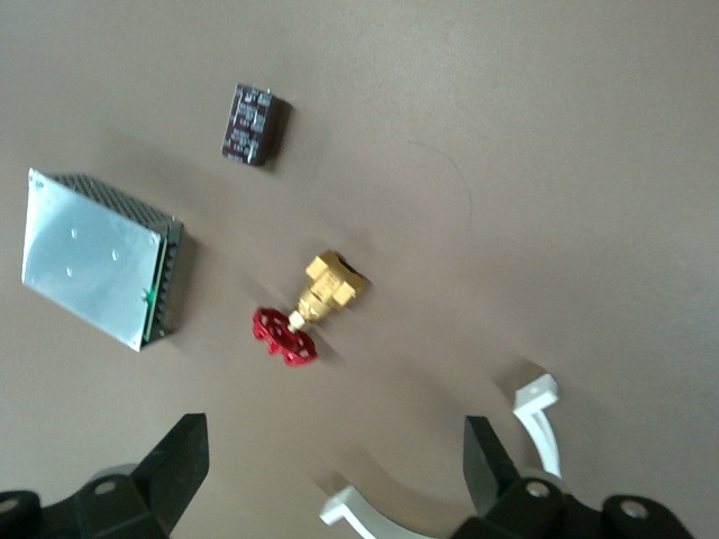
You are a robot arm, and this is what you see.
Counting pixel columns from the left edge, does the brass valve sit in a lower-numbered column than the white curved clip?
(A) no (B) yes
(B) yes
Laying a cloth over one half of the frame, left or right, which half leaves the white curved clip uncovered?
(A) left (B) right
(A) left
Trimming the image upward from its lower edge, which of the white curved clip or the brass valve is the last to be trimmed off?
(A) the white curved clip (B) the brass valve
(B) the brass valve
